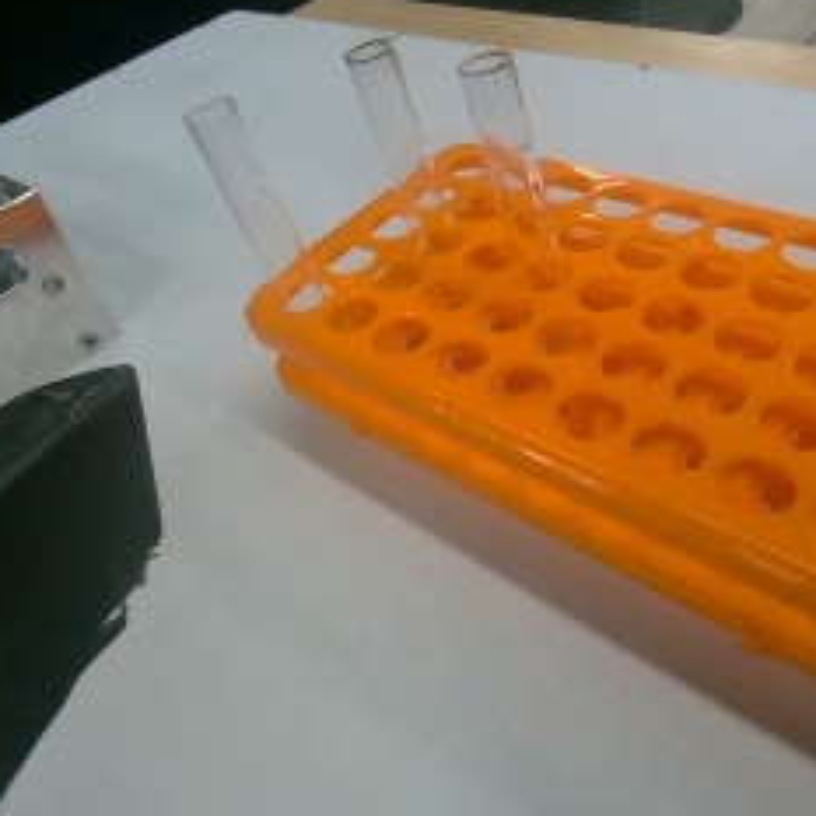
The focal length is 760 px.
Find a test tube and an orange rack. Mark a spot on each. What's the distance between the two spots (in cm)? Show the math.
Test tube: at (215, 124), depth ~ 21.2 cm
Orange rack: at (670, 400), depth ~ 19.5 cm
Gap in the image plane ~ 14.5 cm
Depth gap = 21.2 - 19.5 = 1.7 cm
Distance = sqrt(gap in the image plane**2 + depth gap**2) = sqrt(14.5**2 + 1.7**2) = 14.6 cm
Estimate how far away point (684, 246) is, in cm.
23.9
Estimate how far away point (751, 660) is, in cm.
19.4
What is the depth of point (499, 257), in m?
0.259
